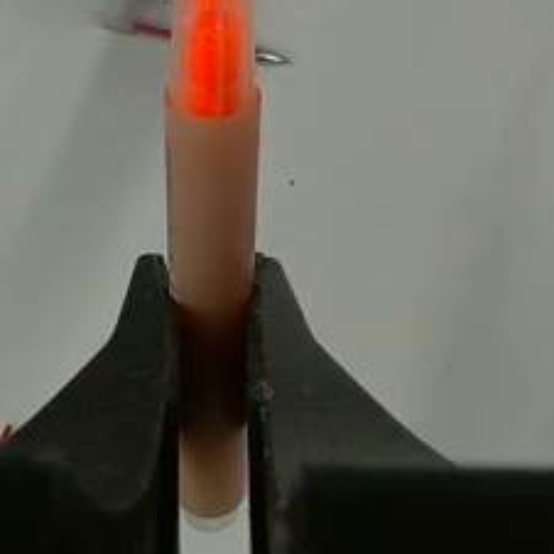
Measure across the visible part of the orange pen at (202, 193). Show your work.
Actual size ≈ 1.0 cm
Edges: (167, 193), (256, 193)
Size in the image = 256 - 167 = 89 px
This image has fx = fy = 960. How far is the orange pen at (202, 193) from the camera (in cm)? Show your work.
Depth = focal length * actual size / size in the image = 960 * 1.0 / 89 = 10.8 cm
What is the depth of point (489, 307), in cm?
35.7
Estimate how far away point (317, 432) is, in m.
0.082
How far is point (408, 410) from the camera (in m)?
0.352
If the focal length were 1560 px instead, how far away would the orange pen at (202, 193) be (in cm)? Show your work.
Depth = focal length * actual size / size in the image = 1560 * 1.0 / 89 = 17.5 cm
